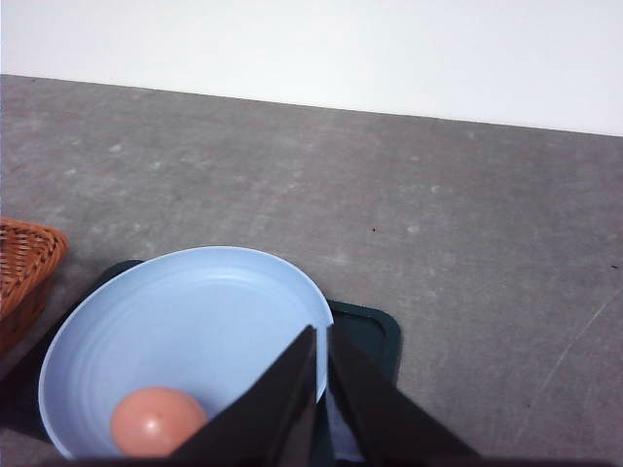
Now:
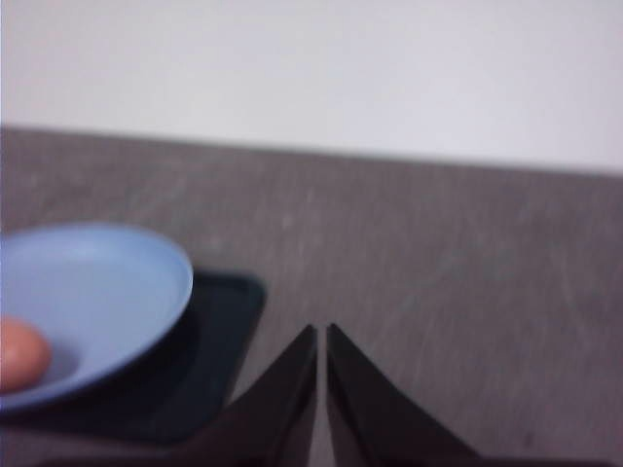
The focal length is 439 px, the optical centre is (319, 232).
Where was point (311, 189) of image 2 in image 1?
[436, 177]
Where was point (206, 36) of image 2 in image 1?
out of view
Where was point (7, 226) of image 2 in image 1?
[143, 228]
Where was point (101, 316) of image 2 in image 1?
[246, 359]
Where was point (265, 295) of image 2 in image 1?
[401, 341]
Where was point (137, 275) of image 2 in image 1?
[273, 309]
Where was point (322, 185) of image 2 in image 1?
[449, 171]
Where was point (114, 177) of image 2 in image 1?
[231, 159]
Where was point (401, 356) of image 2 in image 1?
[557, 440]
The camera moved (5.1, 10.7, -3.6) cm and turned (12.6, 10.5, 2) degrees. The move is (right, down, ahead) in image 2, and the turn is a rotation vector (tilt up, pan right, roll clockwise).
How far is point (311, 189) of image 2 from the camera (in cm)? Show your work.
Match in image 1: (436, 177)
Lens distortion: small
Corrected for the turn = (436, 177) rotated by (-12.6, -10.5, -2) degrees = (352, 272)
Shift in y = 272 - 189 = 83 px
Pixels from centre = 272 - 232 = 40 px
Depth = (focal length · move down - pixels from centre · move ahead) / shift = (439 · 10.7 - 40 · (-3.6)) / 83 = (4697.3 - (-144)) / 83 = 4841.3 / 83 = 58.3 cm
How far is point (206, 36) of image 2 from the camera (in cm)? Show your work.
Match in image 1: out of view, so can't triangulate
Estimated depth ≈ 67.2 cm
